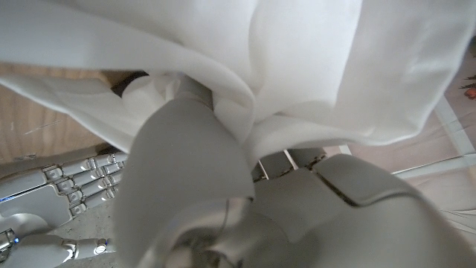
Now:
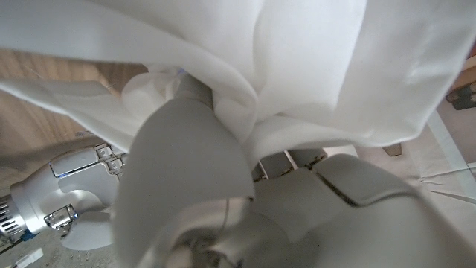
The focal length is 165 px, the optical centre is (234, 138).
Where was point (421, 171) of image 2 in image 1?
hidden
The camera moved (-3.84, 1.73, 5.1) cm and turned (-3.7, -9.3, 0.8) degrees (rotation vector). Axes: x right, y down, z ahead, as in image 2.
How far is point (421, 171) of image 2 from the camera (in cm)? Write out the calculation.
In image 1: hidden, so can't triangulate
Depth ≈ 33.2 cm
